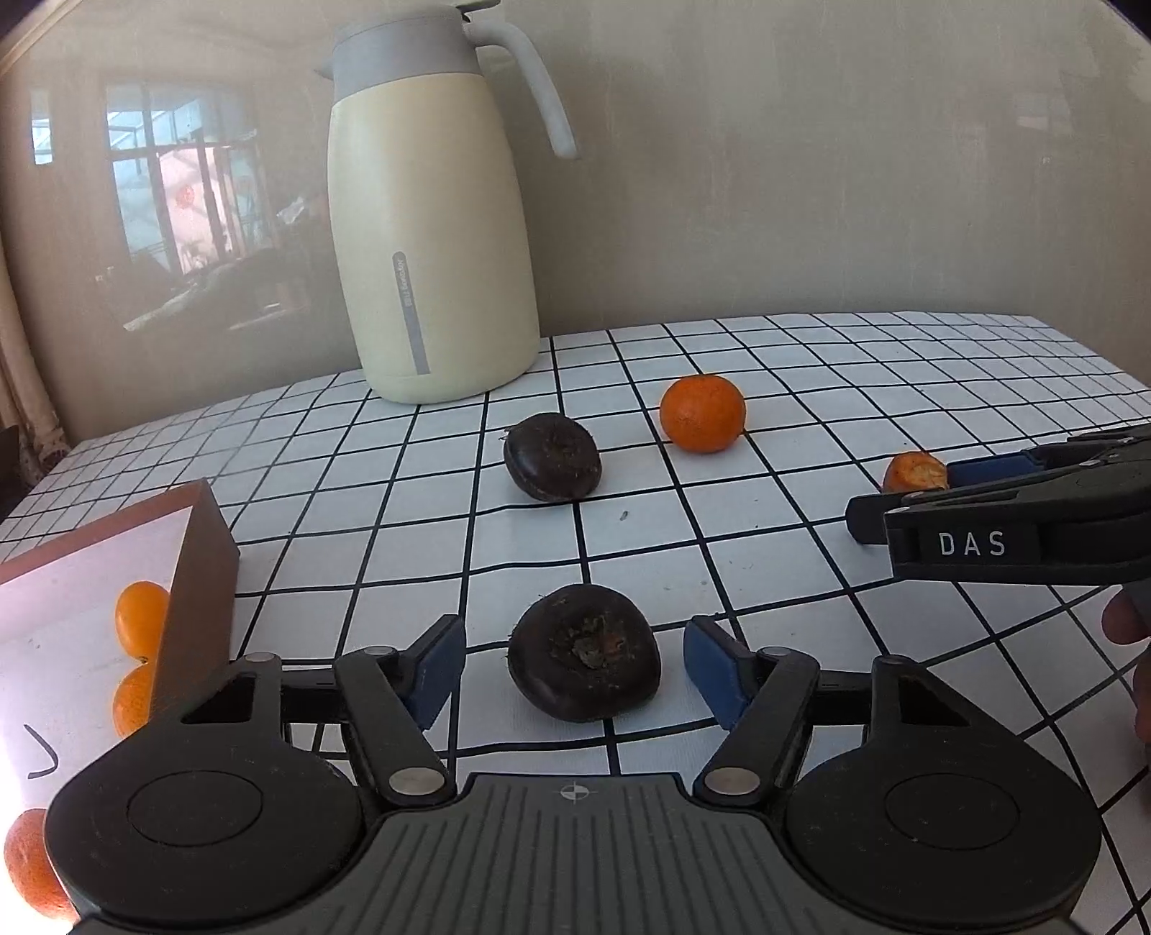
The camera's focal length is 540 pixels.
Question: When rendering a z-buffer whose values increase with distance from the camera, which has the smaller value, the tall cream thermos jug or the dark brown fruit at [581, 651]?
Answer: the dark brown fruit

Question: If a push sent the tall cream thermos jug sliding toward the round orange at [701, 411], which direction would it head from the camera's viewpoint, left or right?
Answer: right

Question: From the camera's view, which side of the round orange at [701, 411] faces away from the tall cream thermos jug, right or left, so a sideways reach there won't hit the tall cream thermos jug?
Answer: right

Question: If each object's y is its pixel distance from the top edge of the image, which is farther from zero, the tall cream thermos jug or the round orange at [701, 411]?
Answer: the round orange

